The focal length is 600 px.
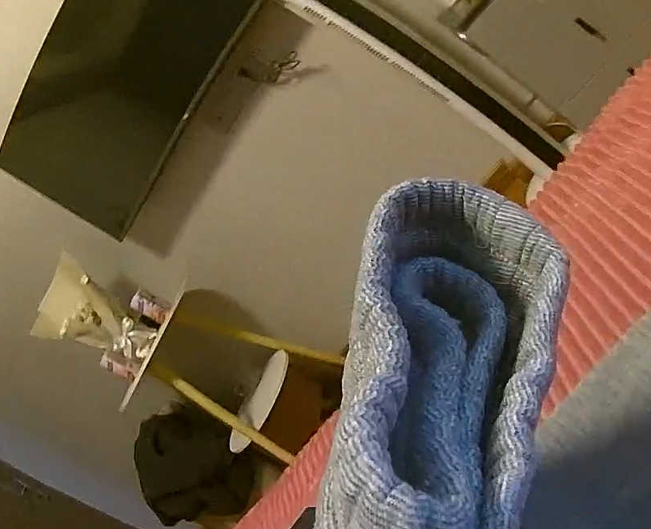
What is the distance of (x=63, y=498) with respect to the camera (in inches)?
104.31

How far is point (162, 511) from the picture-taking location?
1.998 metres

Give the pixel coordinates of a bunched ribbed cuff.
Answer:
(446, 398)

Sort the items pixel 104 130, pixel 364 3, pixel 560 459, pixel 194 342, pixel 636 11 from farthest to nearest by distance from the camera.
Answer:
1. pixel 194 342
2. pixel 104 130
3. pixel 364 3
4. pixel 636 11
5. pixel 560 459

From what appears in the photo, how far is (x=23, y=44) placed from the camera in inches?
67.08

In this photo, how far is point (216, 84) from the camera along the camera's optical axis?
1.807 metres

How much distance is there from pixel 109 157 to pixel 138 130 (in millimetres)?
133

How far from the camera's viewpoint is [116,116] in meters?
1.759

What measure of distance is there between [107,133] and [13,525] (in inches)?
88.88

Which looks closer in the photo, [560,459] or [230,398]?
[560,459]

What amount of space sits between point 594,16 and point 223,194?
48.95 inches

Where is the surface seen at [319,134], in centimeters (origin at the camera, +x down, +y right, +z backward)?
(-40.6, -2.7, -187.2)

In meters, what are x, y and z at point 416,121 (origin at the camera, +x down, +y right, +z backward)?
(-0.448, 0.270, -1.838)

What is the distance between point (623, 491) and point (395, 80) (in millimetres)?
1658

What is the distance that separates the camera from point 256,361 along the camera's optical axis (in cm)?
218.6

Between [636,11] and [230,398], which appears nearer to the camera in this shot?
[636,11]

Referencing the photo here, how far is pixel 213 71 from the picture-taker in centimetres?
169.0

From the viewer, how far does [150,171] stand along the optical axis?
1834mm
